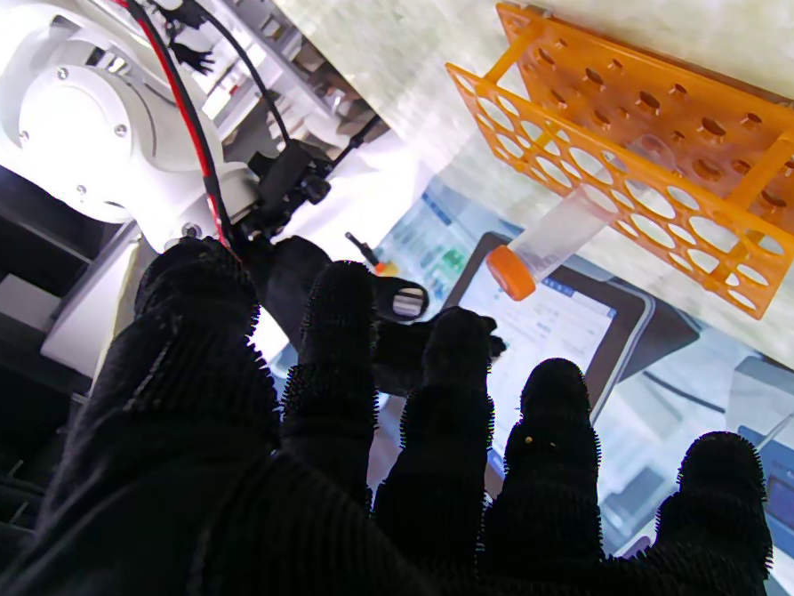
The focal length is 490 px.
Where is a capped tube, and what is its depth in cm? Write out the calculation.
Location: (541, 249)
Edge pixels: (498, 284), (593, 200)
Span in the image = √((593 - 498)² + (284 - 200)²) = 127 px
Actual span ≈ 7.7 cm
Distance = focal length · actual span / span in the image = 490 · 7.7 / 127 = 29.7 cm
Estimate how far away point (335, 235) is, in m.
1.392
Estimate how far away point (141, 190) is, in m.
0.284
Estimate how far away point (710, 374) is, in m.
0.634
